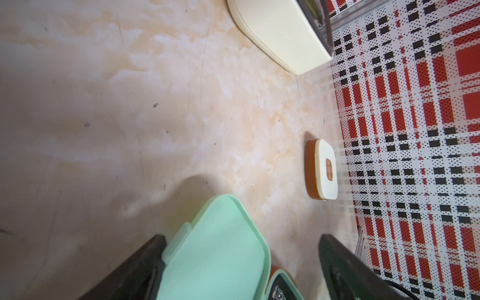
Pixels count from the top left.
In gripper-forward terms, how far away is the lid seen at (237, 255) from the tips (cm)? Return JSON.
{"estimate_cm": 3}
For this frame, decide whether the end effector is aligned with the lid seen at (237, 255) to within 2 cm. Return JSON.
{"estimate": false}
